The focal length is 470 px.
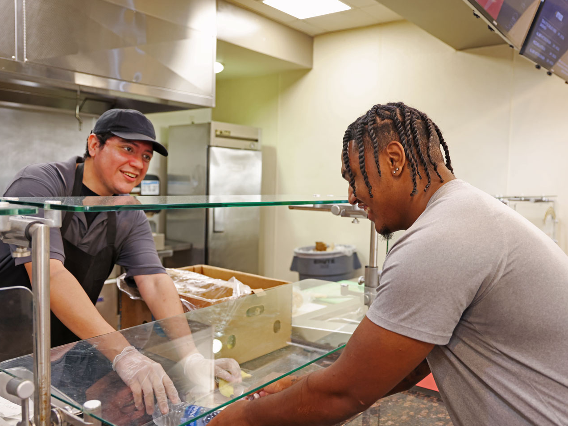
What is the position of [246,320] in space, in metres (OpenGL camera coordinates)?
(-0.10, -0.30, -1.33)

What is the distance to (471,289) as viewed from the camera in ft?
2.46

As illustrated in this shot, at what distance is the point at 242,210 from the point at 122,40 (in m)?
1.92

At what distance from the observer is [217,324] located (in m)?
1.32

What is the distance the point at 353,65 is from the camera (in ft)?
14.1

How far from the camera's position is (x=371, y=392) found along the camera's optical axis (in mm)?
783

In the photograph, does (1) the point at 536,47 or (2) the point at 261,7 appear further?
(2) the point at 261,7

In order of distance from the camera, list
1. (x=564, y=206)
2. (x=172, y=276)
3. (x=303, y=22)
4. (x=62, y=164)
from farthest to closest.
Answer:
(x=303, y=22), (x=564, y=206), (x=172, y=276), (x=62, y=164)

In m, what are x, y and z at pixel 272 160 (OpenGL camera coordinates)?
(-0.12, 0.55, -4.95)

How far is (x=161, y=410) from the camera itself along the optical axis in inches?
32.8

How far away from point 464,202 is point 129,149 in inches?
49.0

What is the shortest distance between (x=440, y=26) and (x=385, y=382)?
9.45 feet

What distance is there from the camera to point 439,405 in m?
1.28

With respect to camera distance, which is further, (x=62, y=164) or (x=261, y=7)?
(x=261, y=7)

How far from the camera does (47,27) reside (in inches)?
107

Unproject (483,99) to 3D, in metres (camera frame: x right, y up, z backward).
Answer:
(1.54, 0.87, -3.59)

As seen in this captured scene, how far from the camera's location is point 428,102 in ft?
12.8

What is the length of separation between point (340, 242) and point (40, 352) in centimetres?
385

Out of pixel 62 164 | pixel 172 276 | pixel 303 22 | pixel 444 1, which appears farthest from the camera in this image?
pixel 303 22

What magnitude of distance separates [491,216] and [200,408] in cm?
60

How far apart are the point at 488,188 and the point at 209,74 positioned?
2.33m

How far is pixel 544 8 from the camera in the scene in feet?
6.92

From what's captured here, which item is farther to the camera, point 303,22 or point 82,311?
point 303,22
